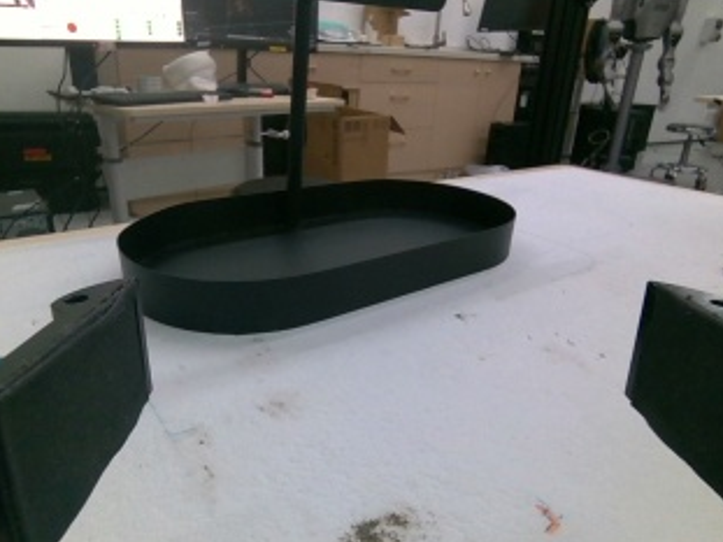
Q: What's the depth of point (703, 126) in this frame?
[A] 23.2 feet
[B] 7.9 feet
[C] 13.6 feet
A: [C]
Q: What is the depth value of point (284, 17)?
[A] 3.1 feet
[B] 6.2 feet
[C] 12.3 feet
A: [B]
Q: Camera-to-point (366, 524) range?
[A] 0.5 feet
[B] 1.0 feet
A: [A]
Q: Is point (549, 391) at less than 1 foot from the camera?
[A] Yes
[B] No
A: [A]
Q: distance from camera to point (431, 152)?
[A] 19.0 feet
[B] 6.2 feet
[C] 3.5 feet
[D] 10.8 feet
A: [D]
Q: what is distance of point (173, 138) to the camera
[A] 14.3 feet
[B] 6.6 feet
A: [B]
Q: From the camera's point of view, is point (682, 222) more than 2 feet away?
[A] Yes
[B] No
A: [B]
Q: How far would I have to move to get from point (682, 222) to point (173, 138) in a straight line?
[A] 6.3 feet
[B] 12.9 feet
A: [A]
